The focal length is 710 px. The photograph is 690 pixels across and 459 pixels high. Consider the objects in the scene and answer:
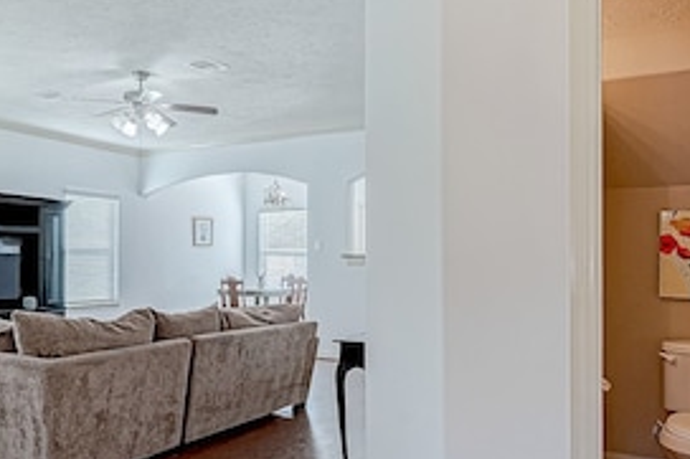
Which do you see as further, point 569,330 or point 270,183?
point 270,183

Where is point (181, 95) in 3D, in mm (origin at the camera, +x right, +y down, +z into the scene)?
(-1486, -1195, 6202)

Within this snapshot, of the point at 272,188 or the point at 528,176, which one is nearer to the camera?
the point at 528,176

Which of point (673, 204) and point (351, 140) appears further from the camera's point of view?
point (351, 140)

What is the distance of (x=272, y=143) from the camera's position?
8148 millimetres

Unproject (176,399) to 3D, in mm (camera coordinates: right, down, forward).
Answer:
(-951, 945, 3831)

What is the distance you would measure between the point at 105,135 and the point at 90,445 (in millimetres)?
5327

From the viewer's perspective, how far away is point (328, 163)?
7807 millimetres

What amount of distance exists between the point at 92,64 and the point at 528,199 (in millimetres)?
4082

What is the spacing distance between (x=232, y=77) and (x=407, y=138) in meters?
3.50

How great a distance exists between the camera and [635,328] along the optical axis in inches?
152

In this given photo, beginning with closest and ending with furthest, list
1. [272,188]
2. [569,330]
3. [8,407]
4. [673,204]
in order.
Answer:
[569,330], [8,407], [673,204], [272,188]

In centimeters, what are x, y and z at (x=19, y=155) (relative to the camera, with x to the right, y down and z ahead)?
(-347, -77, 715)

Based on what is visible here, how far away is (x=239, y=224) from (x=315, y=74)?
5.66 meters

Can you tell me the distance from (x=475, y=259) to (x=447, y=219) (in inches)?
5.9

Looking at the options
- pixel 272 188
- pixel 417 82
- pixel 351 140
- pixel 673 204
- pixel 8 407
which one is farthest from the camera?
pixel 272 188

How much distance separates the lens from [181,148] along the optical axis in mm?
8585

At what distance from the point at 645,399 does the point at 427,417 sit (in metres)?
2.01

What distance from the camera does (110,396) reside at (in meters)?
3.37

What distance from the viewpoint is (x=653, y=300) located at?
383 cm

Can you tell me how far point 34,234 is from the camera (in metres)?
7.06

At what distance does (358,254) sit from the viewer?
25.0ft

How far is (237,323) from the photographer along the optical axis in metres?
4.41
